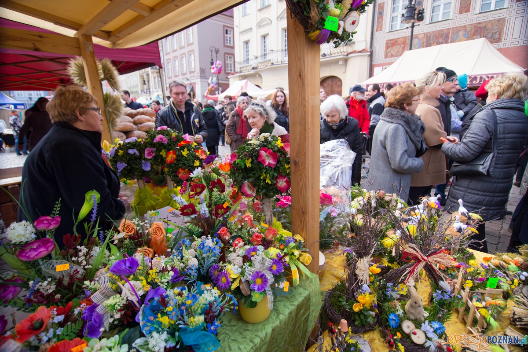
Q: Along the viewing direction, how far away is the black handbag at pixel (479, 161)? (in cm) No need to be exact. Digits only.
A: 214
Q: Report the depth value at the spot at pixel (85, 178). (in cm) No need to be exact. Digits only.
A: 159
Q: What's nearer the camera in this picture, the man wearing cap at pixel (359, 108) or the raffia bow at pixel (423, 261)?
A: raffia bow
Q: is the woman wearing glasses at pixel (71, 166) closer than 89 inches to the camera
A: Yes
